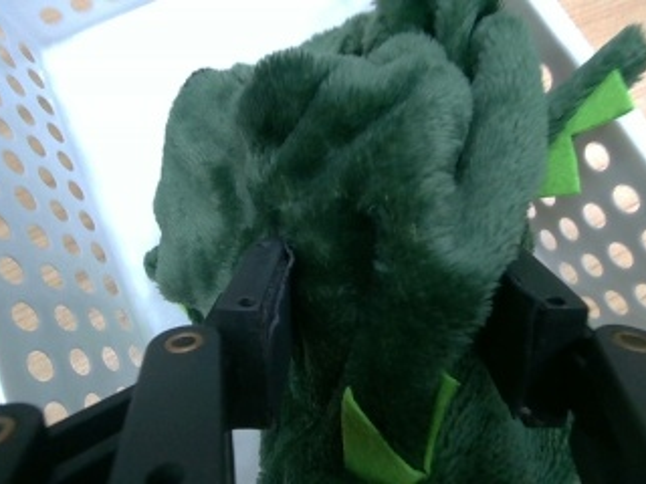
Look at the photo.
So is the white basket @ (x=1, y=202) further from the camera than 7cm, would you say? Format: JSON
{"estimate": true}
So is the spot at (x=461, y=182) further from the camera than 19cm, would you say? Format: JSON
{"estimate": false}
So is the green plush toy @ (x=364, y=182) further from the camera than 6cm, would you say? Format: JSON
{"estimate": true}
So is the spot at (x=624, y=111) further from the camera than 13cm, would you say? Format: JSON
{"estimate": false}
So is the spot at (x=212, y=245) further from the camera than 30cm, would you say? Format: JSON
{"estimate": false}
